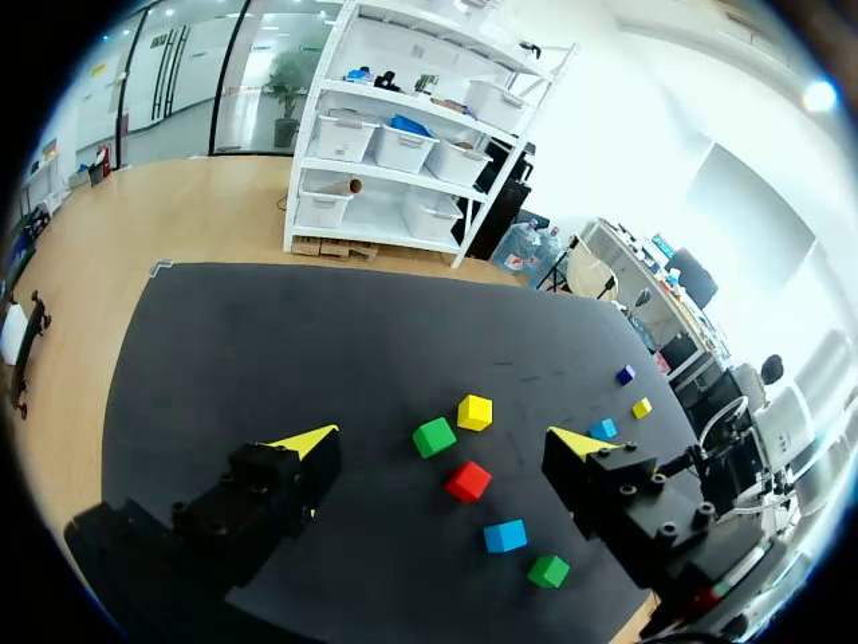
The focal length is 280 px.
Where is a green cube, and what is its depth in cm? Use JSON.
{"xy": [433, 436], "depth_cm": 26.5}
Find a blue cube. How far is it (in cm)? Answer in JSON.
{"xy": [504, 537], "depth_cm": 21.5}
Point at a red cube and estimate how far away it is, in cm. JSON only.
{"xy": [469, 482], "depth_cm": 24.6}
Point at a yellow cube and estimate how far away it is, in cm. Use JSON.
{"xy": [475, 409], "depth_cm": 30.7}
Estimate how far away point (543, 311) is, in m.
0.571
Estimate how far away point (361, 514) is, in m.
0.210
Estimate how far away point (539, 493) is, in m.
0.290
